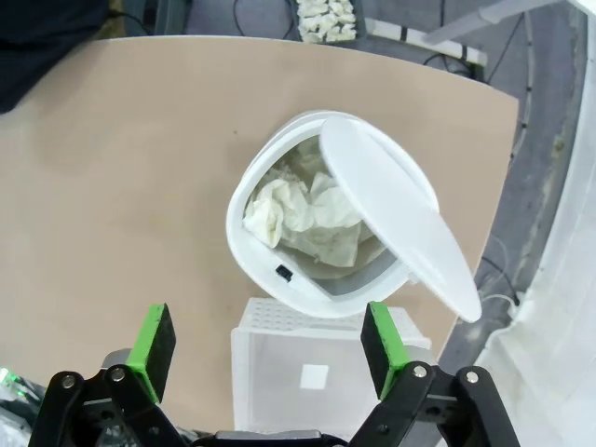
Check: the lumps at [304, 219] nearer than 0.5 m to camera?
Yes.
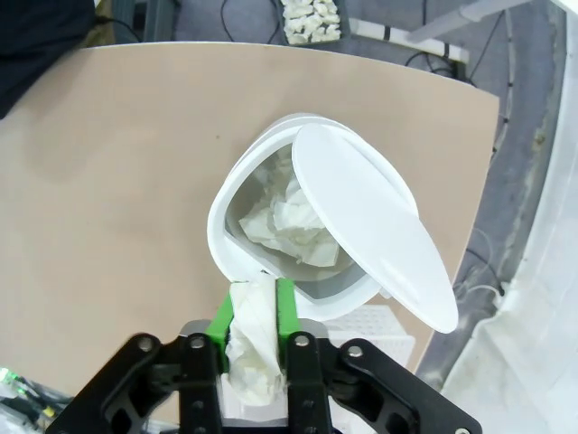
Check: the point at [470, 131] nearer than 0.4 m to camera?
Yes.
